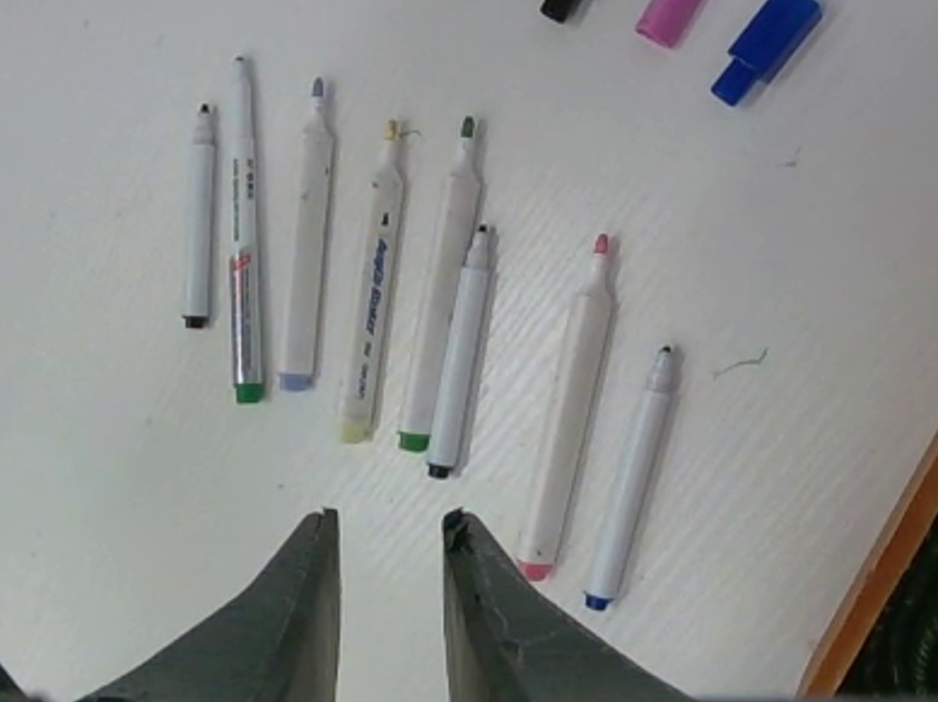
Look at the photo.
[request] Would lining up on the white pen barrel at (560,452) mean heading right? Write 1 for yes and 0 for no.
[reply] 1
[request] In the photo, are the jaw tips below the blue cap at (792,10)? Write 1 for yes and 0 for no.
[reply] 1
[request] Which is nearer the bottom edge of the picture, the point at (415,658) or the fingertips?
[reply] the point at (415,658)
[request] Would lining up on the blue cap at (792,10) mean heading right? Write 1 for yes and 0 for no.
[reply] 1
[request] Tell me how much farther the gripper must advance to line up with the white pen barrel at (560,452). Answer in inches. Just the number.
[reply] 3.8
